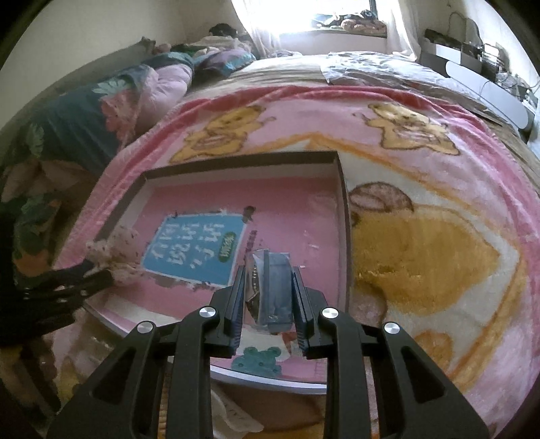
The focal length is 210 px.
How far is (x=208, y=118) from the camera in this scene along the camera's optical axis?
467 millimetres

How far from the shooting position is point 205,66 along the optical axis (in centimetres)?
87.4

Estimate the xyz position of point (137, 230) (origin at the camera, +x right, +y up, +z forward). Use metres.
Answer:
(-0.190, -0.012, 0.258)

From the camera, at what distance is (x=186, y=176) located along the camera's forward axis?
282 mm

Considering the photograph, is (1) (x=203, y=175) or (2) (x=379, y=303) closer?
(2) (x=379, y=303)

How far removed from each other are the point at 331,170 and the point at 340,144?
8.8 centimetres

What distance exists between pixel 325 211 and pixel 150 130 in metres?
0.536

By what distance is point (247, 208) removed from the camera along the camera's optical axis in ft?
0.769

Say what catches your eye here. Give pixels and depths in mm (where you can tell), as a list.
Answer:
- dark floral quilt (84, 111)
- blue card (270, 290): 106 mm

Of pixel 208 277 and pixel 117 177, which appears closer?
pixel 208 277

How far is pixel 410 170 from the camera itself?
0.223 m

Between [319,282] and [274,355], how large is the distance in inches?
2.72

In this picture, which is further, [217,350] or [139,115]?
[139,115]

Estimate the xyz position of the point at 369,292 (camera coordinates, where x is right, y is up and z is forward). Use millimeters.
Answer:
(85, -58, 150)

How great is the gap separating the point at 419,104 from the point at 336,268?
1.606 feet

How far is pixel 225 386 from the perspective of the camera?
99 mm

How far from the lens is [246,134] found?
361 millimetres

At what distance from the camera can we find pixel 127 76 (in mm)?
384
